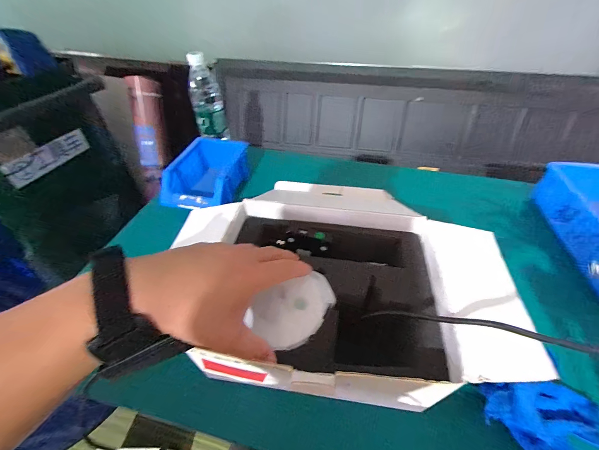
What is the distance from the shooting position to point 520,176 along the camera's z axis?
2.718ft

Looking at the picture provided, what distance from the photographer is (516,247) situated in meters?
0.47

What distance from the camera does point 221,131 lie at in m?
0.69

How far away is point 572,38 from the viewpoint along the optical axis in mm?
1028

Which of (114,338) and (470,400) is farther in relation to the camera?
(470,400)

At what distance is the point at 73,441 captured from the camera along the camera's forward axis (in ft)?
2.83

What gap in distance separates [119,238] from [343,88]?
74.4 cm

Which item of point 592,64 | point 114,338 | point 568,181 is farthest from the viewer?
point 592,64

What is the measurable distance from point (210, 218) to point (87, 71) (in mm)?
1423

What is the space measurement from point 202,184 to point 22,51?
0.93 m

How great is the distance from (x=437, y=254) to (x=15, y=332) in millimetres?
377

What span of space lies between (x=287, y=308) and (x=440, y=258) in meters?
0.19

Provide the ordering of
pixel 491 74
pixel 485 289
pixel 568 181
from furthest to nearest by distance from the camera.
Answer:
1. pixel 491 74
2. pixel 568 181
3. pixel 485 289

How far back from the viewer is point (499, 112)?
2.631ft

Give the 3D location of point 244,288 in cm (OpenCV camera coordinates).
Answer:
(-5.0, 5.7, 24.4)

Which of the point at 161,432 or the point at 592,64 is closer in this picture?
the point at 161,432

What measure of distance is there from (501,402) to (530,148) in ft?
2.75

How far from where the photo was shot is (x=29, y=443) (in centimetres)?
73.6

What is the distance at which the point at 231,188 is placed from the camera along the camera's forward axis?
0.57 meters

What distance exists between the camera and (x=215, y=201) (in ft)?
1.72

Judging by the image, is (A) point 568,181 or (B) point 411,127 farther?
(B) point 411,127

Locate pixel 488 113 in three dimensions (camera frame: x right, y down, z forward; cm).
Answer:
(58.1, -34.1, 81.3)

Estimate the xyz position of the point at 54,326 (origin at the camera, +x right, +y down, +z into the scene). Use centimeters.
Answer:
(-15.4, 6.4, 17.2)
